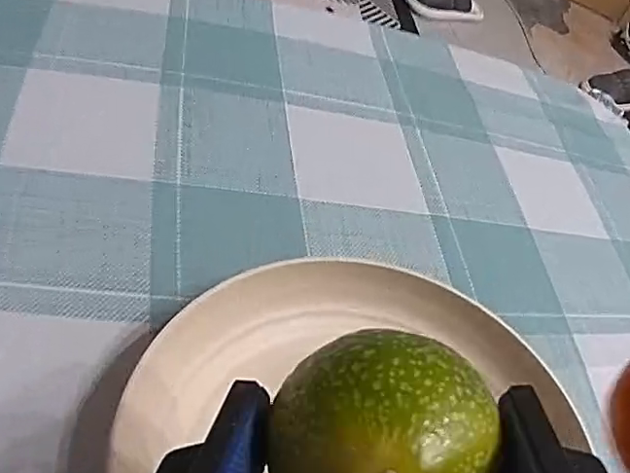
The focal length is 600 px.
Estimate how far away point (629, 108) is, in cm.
155.7
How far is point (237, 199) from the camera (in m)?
0.28
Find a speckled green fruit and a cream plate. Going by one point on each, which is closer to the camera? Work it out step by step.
Speckled green fruit: at (385, 446), depth ≈ 9.6 cm
Cream plate: at (203, 372), depth ≈ 21.0 cm
Compare the depths: 9.6 < 21.0
Closer: speckled green fruit
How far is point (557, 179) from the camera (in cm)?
41.7
